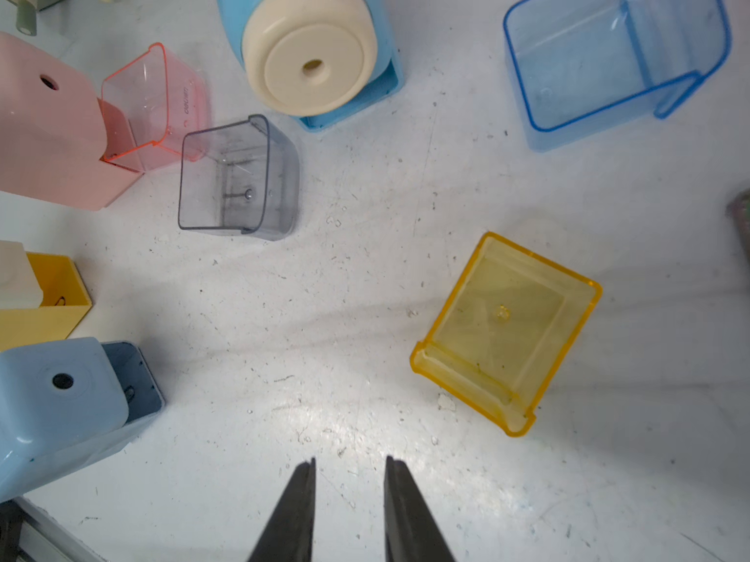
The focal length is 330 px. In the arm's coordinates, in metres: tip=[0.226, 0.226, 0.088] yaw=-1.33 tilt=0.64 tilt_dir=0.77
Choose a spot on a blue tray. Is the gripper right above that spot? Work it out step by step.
Blue tray: pixel (606, 67)
Going straight down, the gripper lands at: (404, 411)
Gap right in the picture ≈ 0.087 m
Gap up in the picture ≈ 0.144 m
Picture right, in the arm's axes = (cos(yaw), sin(yaw)) = (cos(-1.33), sin(-1.33)) = (0.238, -0.971)
Picture up, in the arm's axes = (-sin(yaw), cos(yaw)) = (0.971, 0.238)
Move = gap right · picture right + gap up · picture up = 0.087 · (0.238, -0.971) + 0.144 · (0.971, 0.238) = (0.161, -0.050) m
Target = tip + move = (0.226, 0.226) + (0.161, -0.050) = (0.387, 0.176) m
Distance to move = √(0.161² + (-0.050)²) = 0.169 m
Lined up (within 0.02 m)? 0.169 ≥ 0.02, so no
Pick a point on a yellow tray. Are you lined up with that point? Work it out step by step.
Yellow tray: pixel (503, 328)
Going straight down, the gripper lands at: (404, 411)
Gap right in the picture ≈ 0.046 m
Gap up in the picture ≈ 0.040 m
Picture right, in the arm's axes = (cos(yaw), sin(yaw)) = (cos(-1.33), sin(-1.33)) = (0.238, -0.971)
Picture up, in the arm's axes = (-sin(yaw), cos(yaw)) = (0.971, 0.238)
Move = gap right · picture right + gap up · picture up = 0.046 · (0.238, -0.971) + 0.040 · (0.971, 0.238) = (0.050, -0.035) m
Target = tip + move = (0.226, 0.226) + (0.050, -0.035) = (0.276, 0.191) m
Distance to move = √(0.050² + (-0.035)²) = 0.061 m
Lined up (within 0.02 m)? 0.061 ≥ 0.02, so no
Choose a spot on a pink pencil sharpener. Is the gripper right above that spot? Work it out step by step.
Pink pencil sharpener: pixel (26, 122)
Going straight down, the gripper lands at: (404, 411)
Gap right in the picture ≈ -0.177 m
Gap up in the picture ≈ 0.134 m
Picture right, in the arm's axes = (cos(yaw), sin(yaw)) = (cos(-1.33), sin(-1.33)) = (0.238, -0.971)
Picture up, in the arm's axes = (-sin(yaw), cos(yaw)) = (0.971, 0.238)
Move = gap right · picture right + gap up · picture up = -0.177 · (0.238, -0.971) + 0.134 · (0.971, 0.238) = (0.088, 0.204) m
Target = tip + move = (0.226, 0.226) + (0.088, 0.204) = (0.314, 0.430) m
Distance to move = √(0.088² + 0.204²) = 0.222 m
Lined up (within 0.02 m)? 0.222 ≥ 0.02, so no
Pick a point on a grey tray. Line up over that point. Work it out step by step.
Grey tray: pixel (234, 178)
Going straight down, the gripper lands at: (404, 411)
Gap right in the picture ≈ -0.105 m
Gap up in the picture ≈ 0.123 m
Picture right, in the arm's axes = (cos(yaw), sin(yaw)) = (cos(-1.33), sin(-1.33)) = (0.238, -0.971)
Picture up, in the arm's axes = (-sin(yaw), cos(yaw)) = (0.971, 0.238)
Move = gap right · picture right + gap up · picture up = -0.105 · (0.238, -0.971) + 0.123 · (0.971, 0.238) = (0.094, 0.131) m
Target = tip + move = (0.226, 0.226) + (0.094, 0.131) = (0.320, 0.357) m
Distance to move = √(0.094² + 0.131²) = 0.161 m
Lined up before moving (within 0.02 m)? 0.161 ≥ 0.02, so no
